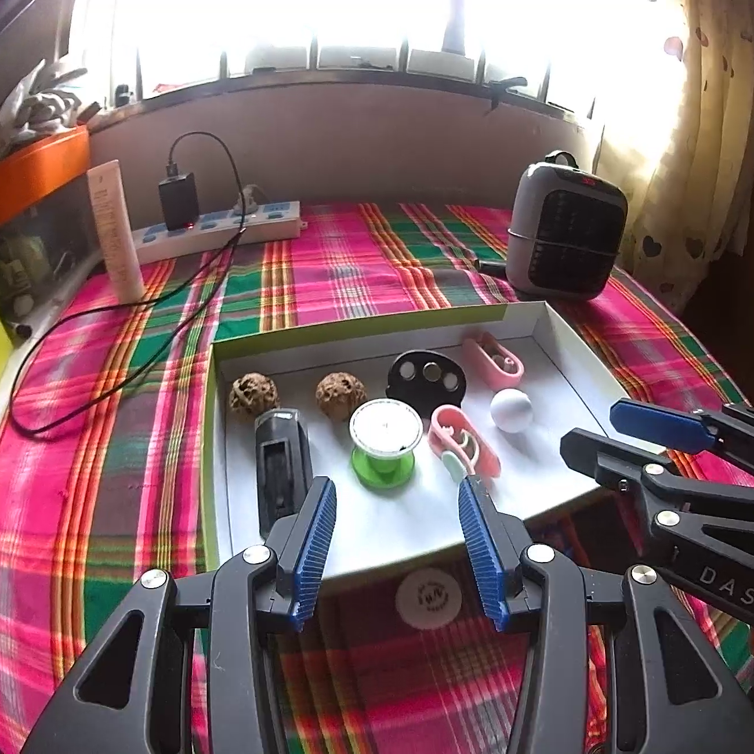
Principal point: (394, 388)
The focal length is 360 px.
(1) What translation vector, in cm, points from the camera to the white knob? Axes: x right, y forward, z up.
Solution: [6.6, 19.8, -0.9]
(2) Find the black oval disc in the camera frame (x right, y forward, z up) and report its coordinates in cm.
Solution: [1.7, 20.6, 0.9]
